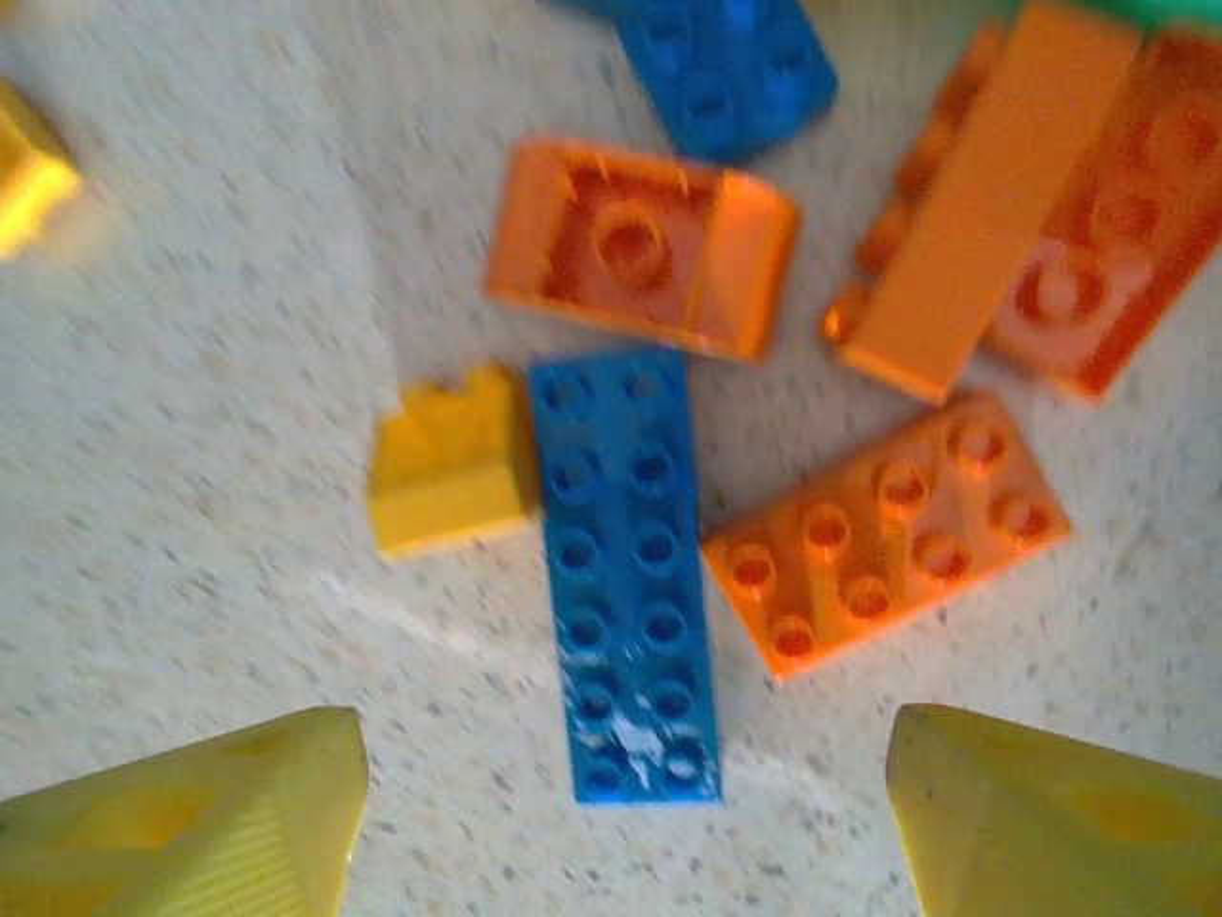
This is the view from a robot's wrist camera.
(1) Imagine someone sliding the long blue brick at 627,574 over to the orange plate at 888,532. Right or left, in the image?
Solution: right
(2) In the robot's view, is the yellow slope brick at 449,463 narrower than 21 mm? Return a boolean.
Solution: false
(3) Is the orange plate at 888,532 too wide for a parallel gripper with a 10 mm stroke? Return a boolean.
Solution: true
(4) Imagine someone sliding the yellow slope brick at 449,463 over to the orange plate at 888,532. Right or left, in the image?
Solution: right
